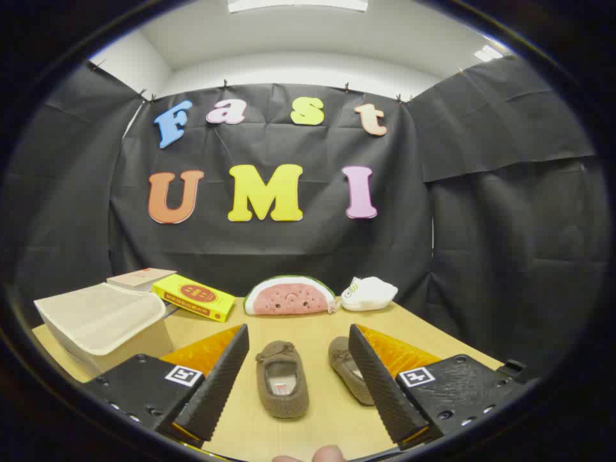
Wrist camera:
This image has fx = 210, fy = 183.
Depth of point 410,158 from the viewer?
1024mm.
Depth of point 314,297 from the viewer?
639mm.
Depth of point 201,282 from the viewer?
886mm.
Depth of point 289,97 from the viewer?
970mm.
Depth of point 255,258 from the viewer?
930mm.
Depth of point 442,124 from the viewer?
809mm.
